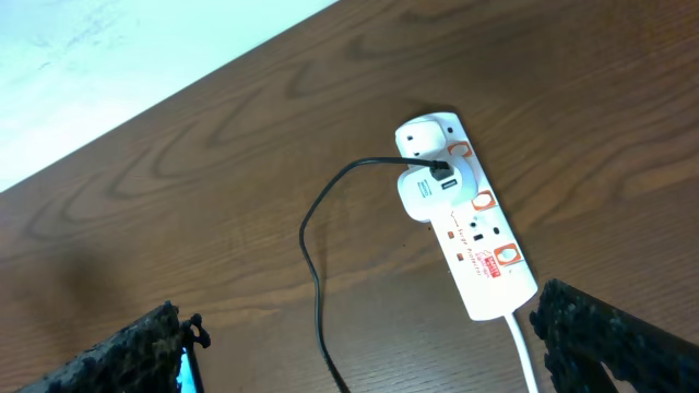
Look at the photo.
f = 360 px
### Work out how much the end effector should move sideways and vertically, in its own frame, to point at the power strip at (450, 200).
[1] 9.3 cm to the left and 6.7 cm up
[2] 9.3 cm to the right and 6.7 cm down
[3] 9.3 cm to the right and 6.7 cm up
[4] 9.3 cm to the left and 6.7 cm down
[2]

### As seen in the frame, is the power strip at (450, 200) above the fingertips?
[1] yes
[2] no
[1]

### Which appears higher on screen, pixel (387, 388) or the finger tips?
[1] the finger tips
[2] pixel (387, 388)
[1]

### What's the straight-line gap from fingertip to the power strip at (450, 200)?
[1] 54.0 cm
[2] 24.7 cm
[2]

